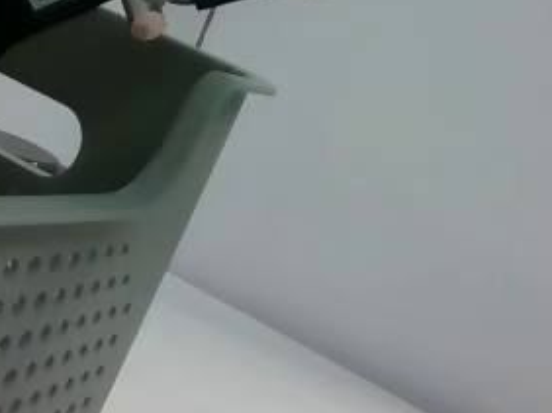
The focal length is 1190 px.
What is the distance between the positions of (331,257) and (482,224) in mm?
111

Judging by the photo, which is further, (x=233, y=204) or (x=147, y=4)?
(x=233, y=204)

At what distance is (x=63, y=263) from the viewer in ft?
0.933

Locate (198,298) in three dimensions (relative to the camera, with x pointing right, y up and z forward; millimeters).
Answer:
(-56, -67, 874)

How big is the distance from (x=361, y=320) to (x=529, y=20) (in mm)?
246

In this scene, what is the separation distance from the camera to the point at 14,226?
0.240 meters

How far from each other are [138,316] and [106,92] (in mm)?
86

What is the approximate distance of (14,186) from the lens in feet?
1.377

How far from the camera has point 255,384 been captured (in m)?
0.738

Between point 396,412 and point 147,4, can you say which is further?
point 396,412

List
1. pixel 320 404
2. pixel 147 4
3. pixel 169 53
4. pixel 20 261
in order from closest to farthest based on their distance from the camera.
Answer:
pixel 20 261
pixel 147 4
pixel 169 53
pixel 320 404

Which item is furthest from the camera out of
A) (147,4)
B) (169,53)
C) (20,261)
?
(169,53)

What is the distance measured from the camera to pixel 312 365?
835mm

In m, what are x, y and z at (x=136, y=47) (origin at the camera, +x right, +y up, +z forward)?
(-0.047, 0.054, 0.400)

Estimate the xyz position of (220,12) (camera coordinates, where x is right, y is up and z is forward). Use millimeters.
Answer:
(-42, 146, 887)

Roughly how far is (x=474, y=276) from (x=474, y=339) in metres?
0.045

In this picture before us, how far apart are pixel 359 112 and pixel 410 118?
37 millimetres

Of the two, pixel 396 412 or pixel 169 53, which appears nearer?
pixel 169 53

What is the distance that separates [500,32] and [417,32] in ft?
0.186

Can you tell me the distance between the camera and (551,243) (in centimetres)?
84.6

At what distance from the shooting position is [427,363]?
87.4 centimetres

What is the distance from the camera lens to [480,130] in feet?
2.787

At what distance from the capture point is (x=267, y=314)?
0.901m
